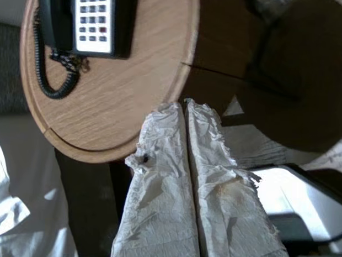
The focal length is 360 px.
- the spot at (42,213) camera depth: 945 millimetres
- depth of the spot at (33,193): 937 millimetres
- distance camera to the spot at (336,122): 907 millimetres
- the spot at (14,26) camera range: 982 millimetres
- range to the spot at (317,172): 939 millimetres
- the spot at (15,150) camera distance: 925 millimetres
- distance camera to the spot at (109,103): 540 millimetres
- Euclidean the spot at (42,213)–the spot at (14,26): 528 millimetres
